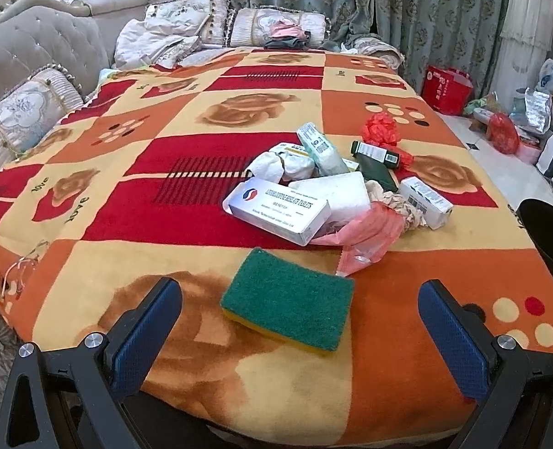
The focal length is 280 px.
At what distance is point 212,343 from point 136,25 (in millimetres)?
2032

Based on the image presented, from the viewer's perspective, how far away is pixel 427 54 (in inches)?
69.05

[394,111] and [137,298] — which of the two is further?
[394,111]

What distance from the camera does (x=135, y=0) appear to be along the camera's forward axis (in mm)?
1392

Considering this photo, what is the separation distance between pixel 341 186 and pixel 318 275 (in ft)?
0.369

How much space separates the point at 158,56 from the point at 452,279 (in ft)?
5.644

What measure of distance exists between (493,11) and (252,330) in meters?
2.826

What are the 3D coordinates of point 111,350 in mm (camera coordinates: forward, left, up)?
(69, 51, -39)

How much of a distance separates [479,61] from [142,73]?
2588 mm

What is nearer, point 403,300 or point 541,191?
point 403,300

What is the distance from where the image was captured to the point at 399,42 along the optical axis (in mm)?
1730

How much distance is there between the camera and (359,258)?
257 mm

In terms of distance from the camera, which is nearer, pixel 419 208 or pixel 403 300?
pixel 403 300

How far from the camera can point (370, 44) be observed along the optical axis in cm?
131.1

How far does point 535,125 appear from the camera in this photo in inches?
51.19

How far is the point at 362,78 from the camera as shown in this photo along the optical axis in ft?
2.461

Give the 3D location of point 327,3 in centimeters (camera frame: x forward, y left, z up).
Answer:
(148.3, -32.4, 152.0)

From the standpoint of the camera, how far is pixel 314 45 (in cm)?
141.3

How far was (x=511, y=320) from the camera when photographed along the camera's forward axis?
0.676 feet

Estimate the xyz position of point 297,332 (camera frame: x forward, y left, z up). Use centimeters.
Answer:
(19.9, -1.4, -8.1)

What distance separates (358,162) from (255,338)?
26.4cm

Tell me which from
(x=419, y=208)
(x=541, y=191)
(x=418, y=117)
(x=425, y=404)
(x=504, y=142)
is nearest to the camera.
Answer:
(x=425, y=404)

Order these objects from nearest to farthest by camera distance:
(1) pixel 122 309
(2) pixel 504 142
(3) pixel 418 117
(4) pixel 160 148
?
(1) pixel 122 309 → (4) pixel 160 148 → (3) pixel 418 117 → (2) pixel 504 142
